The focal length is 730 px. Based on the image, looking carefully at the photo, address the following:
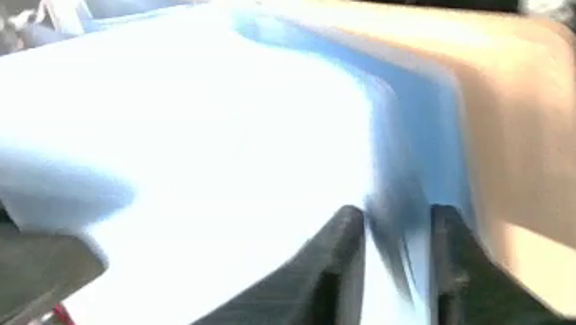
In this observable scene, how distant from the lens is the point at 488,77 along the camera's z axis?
0.130 meters

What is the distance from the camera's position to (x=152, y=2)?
199 millimetres

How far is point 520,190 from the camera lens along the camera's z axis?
5.48 inches

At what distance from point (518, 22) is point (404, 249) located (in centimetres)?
5.6

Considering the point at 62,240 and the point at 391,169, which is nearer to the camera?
the point at 391,169

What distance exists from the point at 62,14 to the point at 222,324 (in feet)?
0.572

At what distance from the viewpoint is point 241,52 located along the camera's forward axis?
16.8 centimetres

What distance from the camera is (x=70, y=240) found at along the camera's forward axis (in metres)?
0.176

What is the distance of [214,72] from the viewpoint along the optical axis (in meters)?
0.170

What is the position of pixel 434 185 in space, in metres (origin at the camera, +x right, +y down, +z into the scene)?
(0.030, 0.005, 0.144)

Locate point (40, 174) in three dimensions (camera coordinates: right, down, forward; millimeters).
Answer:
(-59, 3, 192)

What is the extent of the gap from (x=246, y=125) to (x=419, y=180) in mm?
43

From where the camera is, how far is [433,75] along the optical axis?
13.7cm

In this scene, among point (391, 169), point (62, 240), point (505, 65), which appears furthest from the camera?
point (62, 240)

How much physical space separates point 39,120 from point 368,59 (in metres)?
0.085

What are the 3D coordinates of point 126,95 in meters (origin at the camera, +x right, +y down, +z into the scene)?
(-0.036, -0.016, 0.178)

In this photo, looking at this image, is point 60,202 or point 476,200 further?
point 60,202

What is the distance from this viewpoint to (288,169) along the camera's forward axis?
0.166 metres

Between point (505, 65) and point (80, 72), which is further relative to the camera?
point (80, 72)

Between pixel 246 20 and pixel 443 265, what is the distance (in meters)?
0.088

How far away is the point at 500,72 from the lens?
128 millimetres

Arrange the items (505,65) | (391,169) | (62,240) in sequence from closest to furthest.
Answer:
1. (505,65)
2. (391,169)
3. (62,240)

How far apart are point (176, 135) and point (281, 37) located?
34 millimetres
